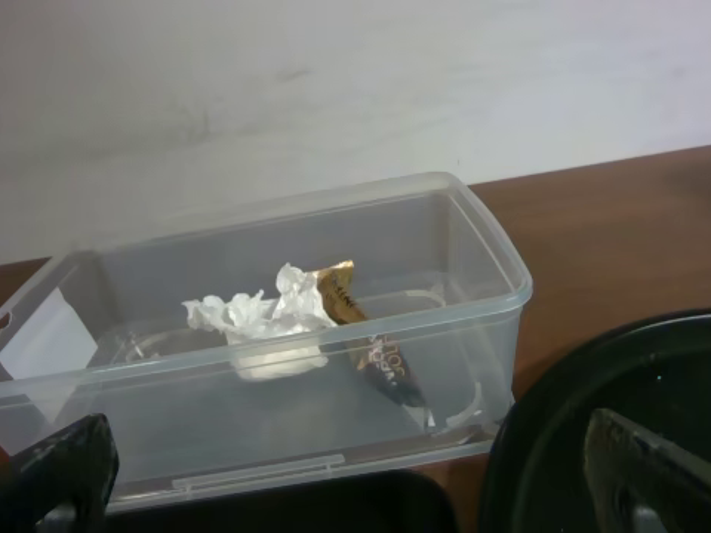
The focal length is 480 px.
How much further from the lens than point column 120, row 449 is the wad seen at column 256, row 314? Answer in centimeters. around 10 cm
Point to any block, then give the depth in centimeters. I can't spot any block.
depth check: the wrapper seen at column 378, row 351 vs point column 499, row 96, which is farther point column 499, row 96
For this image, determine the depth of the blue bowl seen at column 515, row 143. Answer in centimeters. I can't spot any blue bowl.
